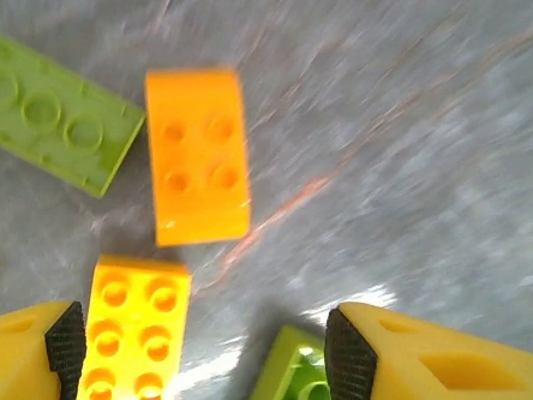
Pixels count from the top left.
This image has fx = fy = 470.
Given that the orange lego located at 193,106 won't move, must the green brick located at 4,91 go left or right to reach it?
right
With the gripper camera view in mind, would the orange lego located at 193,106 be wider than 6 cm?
No.
